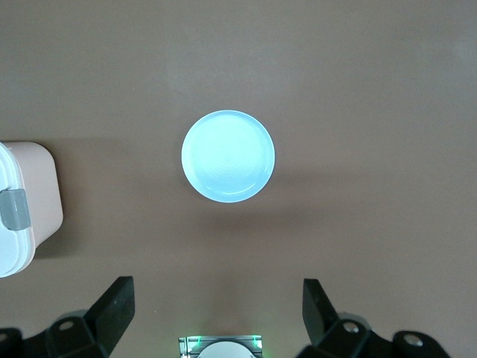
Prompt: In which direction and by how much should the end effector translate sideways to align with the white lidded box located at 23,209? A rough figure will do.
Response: left: 33 cm

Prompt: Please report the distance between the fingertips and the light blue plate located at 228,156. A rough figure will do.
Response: 44 cm

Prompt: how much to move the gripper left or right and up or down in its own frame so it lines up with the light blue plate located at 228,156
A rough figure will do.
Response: left: 1 cm, up: 6 cm

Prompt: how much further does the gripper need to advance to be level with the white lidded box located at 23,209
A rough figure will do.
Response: 29 cm

